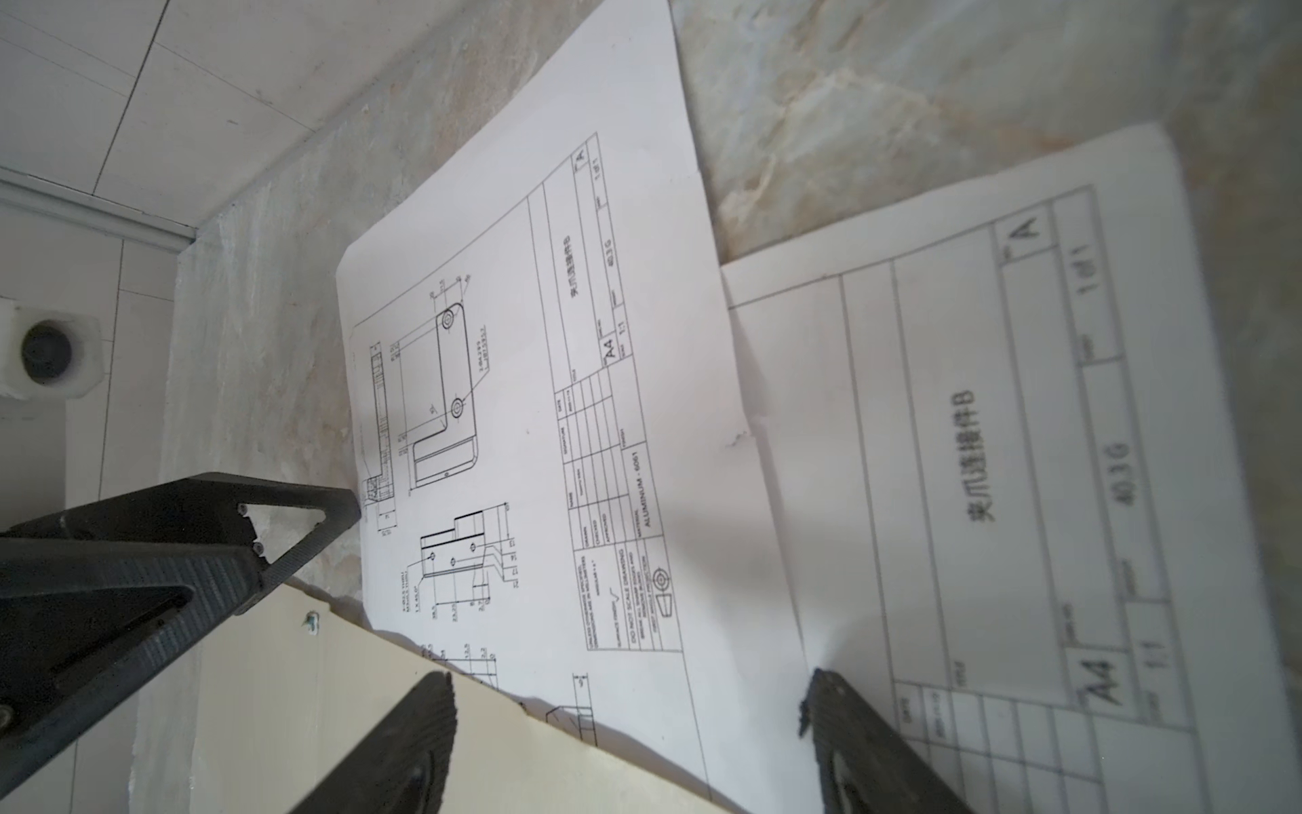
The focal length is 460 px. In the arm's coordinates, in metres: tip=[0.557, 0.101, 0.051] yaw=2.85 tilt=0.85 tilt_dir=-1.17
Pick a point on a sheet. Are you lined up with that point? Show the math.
Sheet: at (983, 388)
Where the gripper would land if lowered straight down: (685, 660)
Gap right in the image ≈ 0.065 m
Gap up in the image ≈ 0.056 m
Image right, in the arm's axes = (cos(yaw), sin(yaw)) = (cos(2.85), sin(2.85)) = (-0.958, 0.287)
Image up, in the arm's axes = (-sin(yaw), cos(yaw)) = (-0.287, -0.958)
Move = gap right · image right + gap up · image up = 0.065 · (-0.958, 0.287) + 0.056 · (-0.287, -0.958) = (-0.078, -0.035) m
New position = tip + move = (0.557, 0.101) + (-0.078, -0.035) = (0.479, 0.066) m
Length of the move = √((-0.078)² + (-0.035)²) = 0.085 m
Lined up (within 0.02 m)? 0.085 ≥ 0.02, so no
